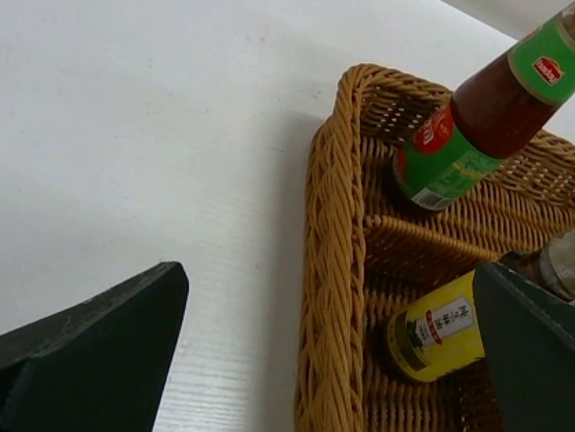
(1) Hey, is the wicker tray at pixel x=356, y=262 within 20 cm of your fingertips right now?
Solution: yes
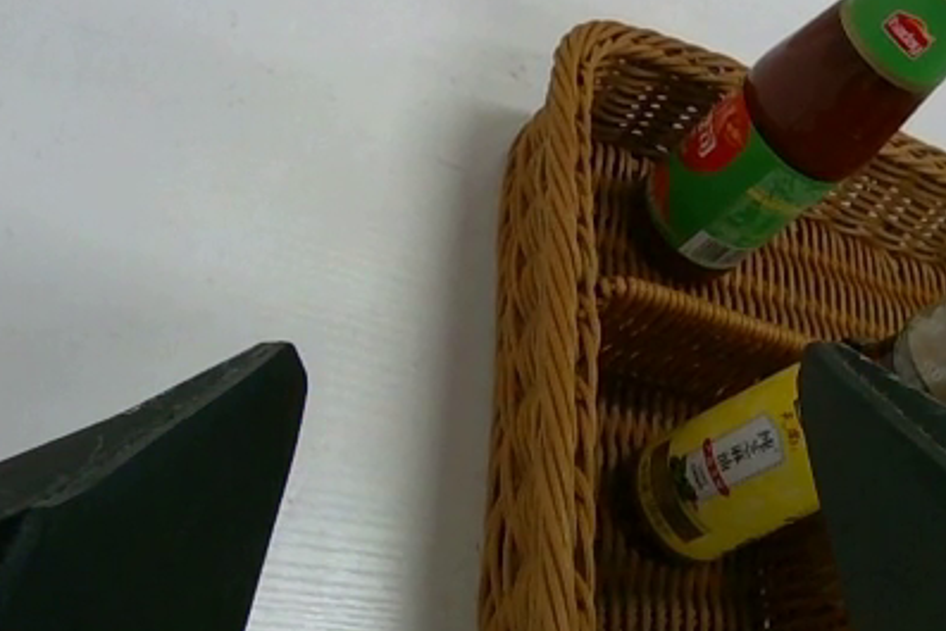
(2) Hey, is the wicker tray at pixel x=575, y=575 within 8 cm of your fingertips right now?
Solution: no
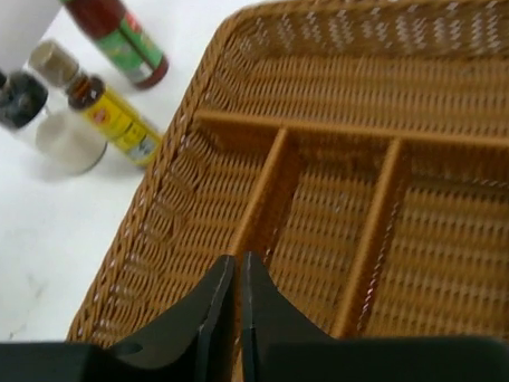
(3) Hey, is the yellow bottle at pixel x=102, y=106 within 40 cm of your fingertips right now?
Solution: yes
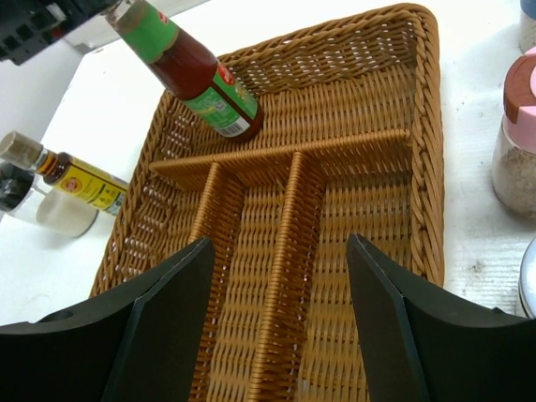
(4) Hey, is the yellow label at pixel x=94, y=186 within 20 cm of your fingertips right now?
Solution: no
